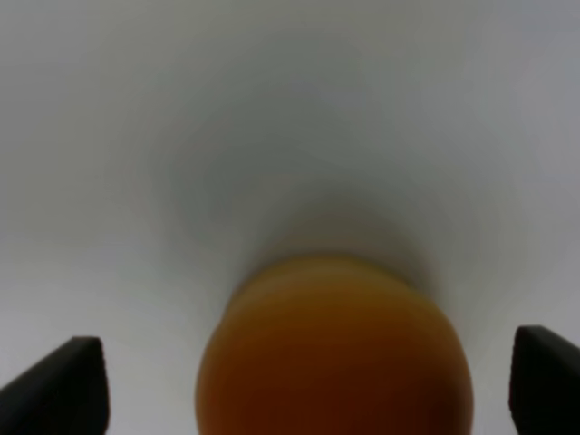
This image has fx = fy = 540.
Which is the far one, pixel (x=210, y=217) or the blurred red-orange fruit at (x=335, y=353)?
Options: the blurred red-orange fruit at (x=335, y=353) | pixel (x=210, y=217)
pixel (x=210, y=217)
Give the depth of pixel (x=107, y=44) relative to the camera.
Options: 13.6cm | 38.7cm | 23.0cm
13.6cm
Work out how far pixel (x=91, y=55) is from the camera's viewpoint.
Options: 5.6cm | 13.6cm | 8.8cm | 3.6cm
13.6cm
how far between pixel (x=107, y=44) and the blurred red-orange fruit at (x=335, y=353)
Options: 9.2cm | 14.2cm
9.2cm
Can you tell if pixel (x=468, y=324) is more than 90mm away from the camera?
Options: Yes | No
Yes
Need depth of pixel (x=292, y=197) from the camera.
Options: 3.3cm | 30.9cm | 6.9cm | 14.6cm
14.6cm
